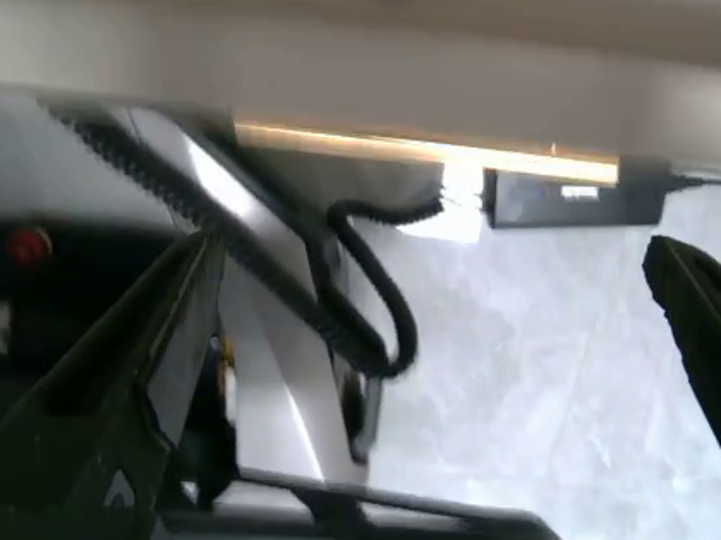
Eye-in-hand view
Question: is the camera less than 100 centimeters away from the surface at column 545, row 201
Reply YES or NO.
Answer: YES.

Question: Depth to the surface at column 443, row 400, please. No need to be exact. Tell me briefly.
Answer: Approximately 89 centimeters.

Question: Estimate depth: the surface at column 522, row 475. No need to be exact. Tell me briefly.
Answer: I'd estimate 98 centimeters.

